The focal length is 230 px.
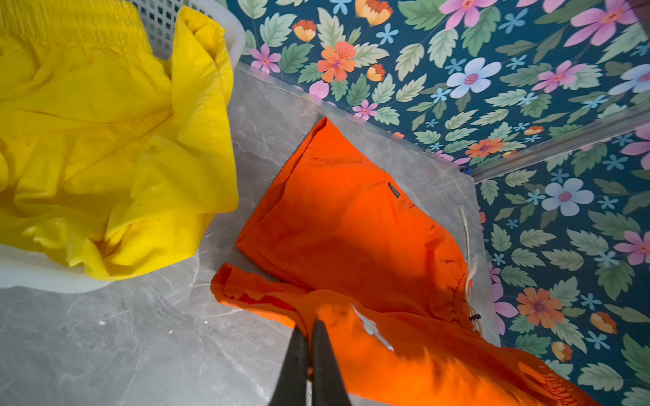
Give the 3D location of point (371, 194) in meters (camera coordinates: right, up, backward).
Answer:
(0.125, 0.022, -0.480)

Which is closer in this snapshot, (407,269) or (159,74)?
(159,74)

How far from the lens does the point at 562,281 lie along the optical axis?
545mm

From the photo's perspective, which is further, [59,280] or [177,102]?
[177,102]

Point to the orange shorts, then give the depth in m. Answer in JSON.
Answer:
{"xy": [344, 228], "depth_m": 0.429}

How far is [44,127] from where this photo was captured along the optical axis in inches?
9.24

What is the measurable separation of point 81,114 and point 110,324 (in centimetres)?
22.2

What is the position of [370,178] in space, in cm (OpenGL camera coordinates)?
(12.6, 5.4, -48.9)

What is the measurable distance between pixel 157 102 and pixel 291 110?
0.23 meters

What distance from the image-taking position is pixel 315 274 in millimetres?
372

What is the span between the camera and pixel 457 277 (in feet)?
1.73

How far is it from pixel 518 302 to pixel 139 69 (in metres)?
0.93

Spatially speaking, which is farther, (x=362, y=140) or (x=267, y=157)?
(x=362, y=140)

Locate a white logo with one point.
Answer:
(372, 326)

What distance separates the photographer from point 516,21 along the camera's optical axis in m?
0.36

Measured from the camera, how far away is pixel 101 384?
24.3 cm

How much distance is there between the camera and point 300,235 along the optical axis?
386 mm

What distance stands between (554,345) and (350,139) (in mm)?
665

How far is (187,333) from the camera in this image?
0.29 m
